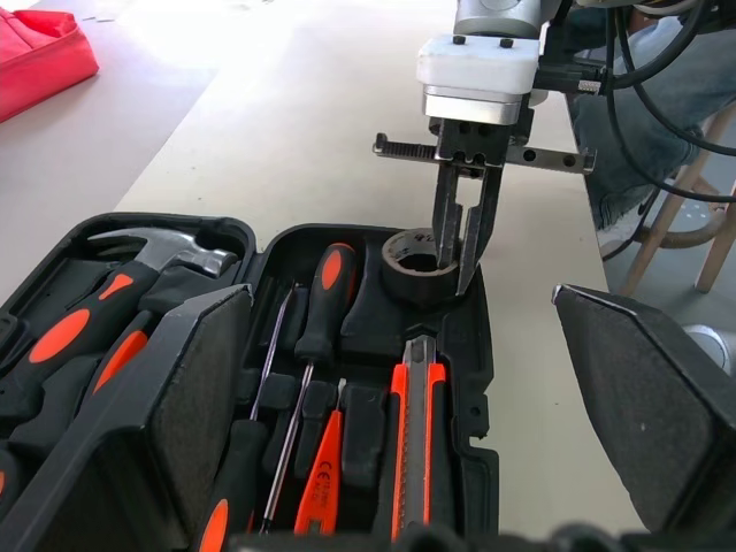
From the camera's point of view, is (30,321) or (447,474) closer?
(447,474)

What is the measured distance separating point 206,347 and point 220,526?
155mm

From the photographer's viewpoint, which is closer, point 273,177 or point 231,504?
point 231,504

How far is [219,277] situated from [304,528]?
0.157 m

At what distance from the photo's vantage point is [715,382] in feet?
0.202

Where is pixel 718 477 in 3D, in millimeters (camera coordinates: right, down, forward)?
(46, 26, 59)

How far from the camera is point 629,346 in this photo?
0.245 feet

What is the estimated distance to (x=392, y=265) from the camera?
265 mm

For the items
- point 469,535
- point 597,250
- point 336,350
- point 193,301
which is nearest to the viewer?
point 193,301

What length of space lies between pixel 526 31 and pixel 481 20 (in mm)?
21

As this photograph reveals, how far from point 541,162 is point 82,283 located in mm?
288

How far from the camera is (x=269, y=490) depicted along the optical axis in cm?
21.1

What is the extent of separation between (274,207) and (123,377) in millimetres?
309

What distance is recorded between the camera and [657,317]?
0.246 ft

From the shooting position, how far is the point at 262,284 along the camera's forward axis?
27.9 cm

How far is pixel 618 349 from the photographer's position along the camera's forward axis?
7.8 cm

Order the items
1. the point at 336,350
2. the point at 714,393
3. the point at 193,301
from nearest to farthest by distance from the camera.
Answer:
the point at 714,393
the point at 193,301
the point at 336,350

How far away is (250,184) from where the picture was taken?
0.380 meters

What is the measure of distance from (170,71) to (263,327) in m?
0.407

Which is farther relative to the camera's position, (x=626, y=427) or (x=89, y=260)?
(x=89, y=260)

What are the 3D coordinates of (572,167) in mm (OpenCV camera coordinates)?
(109, -60, 241)

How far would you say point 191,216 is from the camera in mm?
320

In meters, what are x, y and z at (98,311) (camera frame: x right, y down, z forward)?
(-0.159, 0.018, 0.265)
